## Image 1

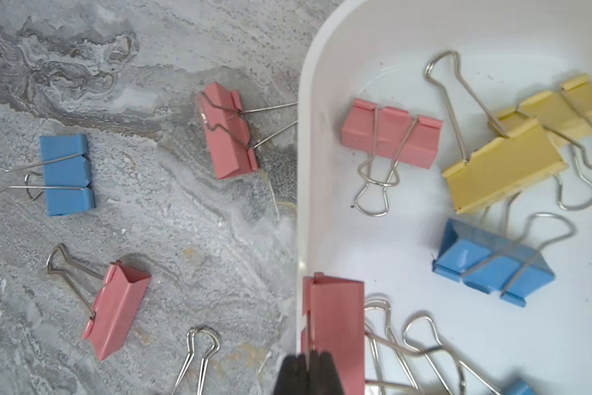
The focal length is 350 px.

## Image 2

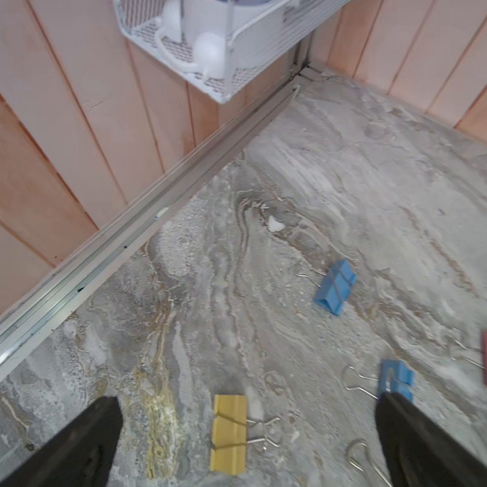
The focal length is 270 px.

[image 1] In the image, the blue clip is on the left.
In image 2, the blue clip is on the right.
